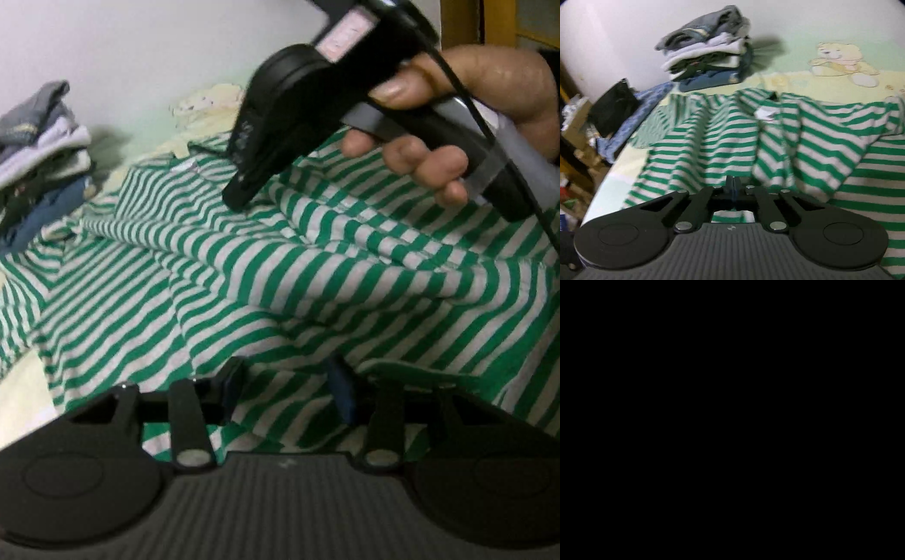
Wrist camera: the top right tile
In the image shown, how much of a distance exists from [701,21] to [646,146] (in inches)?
13.25

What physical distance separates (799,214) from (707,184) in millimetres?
144

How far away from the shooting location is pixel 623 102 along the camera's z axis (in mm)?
533

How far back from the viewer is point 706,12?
0.44m

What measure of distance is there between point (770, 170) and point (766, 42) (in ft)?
1.62

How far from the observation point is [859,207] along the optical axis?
0.351 feet

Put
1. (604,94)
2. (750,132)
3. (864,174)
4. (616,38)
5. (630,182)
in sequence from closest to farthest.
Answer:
(864,174) < (750,132) < (630,182) < (604,94) < (616,38)

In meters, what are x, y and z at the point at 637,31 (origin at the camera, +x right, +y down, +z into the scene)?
(-0.468, -0.536, 0.546)

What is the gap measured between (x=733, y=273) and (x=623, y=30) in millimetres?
995

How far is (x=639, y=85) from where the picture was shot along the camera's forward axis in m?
0.85

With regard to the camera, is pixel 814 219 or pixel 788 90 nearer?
pixel 814 219

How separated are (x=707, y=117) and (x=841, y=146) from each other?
0.21 metres

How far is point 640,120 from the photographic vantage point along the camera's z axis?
53.7 cm

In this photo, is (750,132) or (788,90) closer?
(750,132)

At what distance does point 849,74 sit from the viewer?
244 mm

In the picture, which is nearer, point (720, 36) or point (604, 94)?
point (720, 36)

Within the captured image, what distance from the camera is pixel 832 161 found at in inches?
5.48

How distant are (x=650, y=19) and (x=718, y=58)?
20.21 inches

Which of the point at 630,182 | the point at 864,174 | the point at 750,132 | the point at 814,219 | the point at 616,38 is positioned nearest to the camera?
the point at 814,219

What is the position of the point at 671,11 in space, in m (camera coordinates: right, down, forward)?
(-0.241, -0.514, 0.448)

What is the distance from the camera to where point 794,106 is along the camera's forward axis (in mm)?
198

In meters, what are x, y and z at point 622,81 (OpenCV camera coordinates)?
(-0.448, -0.238, 0.510)

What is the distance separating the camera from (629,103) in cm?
55.1
